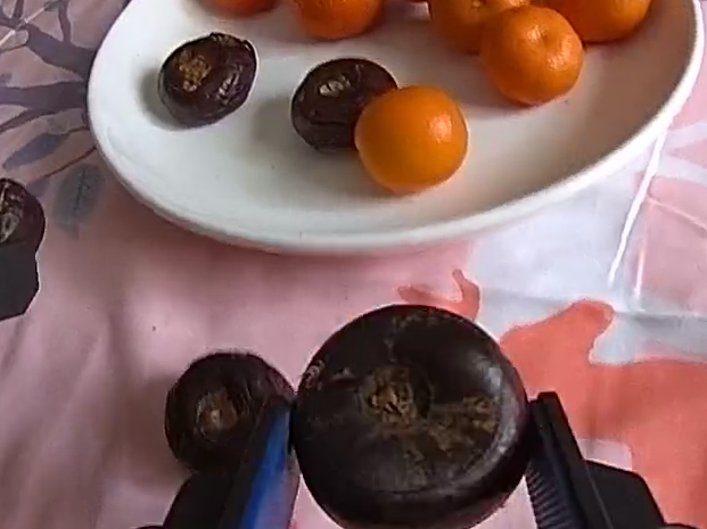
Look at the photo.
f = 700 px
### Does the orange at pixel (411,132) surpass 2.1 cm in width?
Yes

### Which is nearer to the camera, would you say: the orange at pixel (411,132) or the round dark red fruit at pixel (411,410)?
The round dark red fruit

